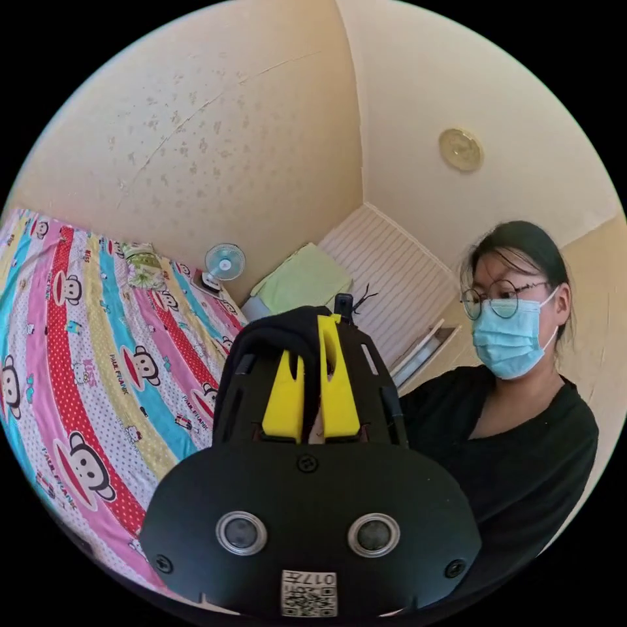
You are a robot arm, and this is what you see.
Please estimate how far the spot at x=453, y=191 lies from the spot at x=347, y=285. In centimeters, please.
Roughly 191.6 cm in a straight line.
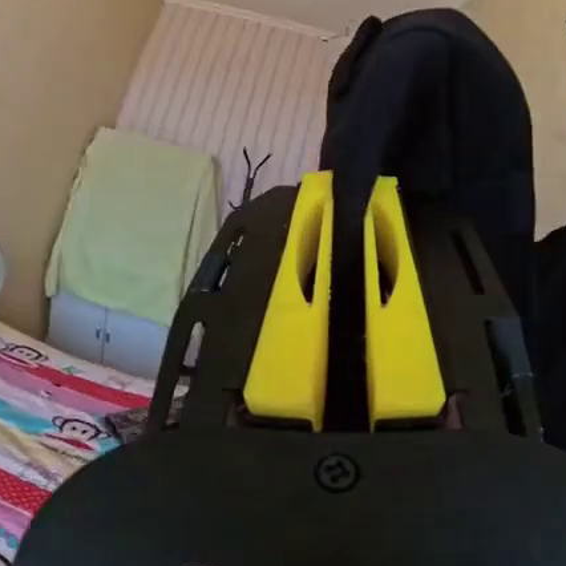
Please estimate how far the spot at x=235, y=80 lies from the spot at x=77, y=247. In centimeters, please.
Roughly 177.3 cm in a straight line.
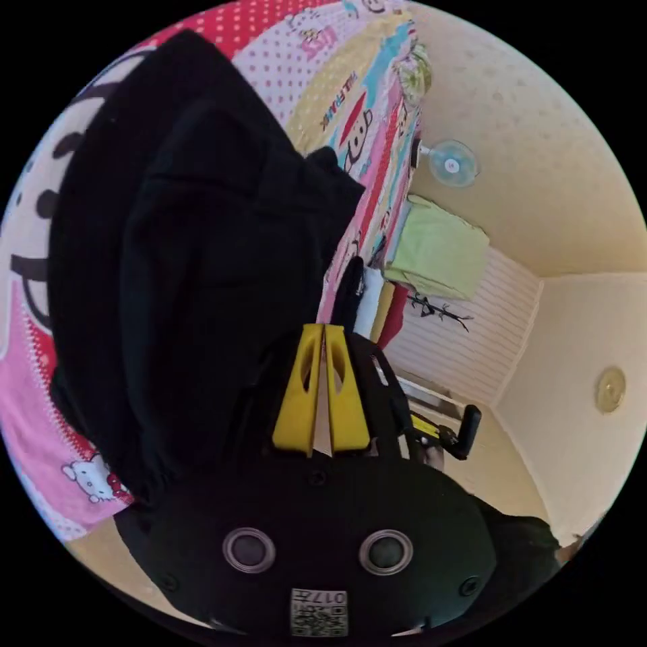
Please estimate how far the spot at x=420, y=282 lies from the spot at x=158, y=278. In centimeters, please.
Roughly 260.3 cm in a straight line.
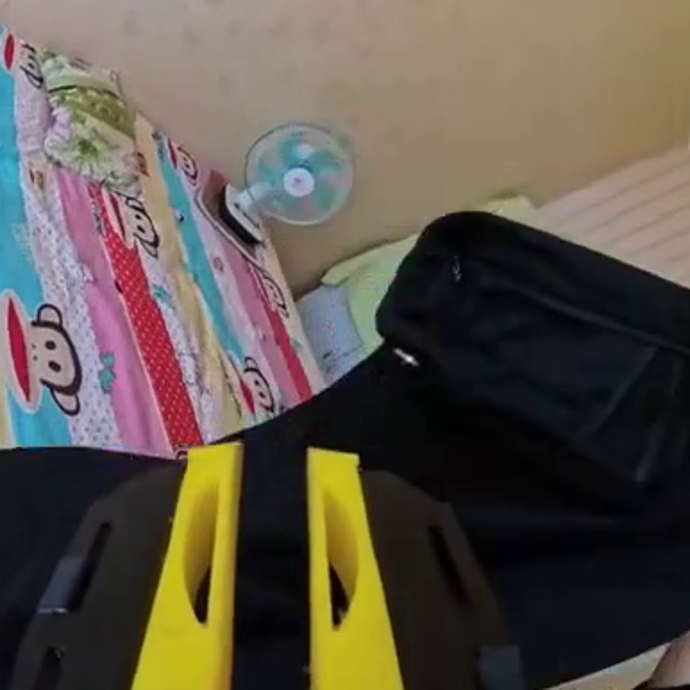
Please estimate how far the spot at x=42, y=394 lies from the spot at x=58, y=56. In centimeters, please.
Roughly 105.2 cm in a straight line.
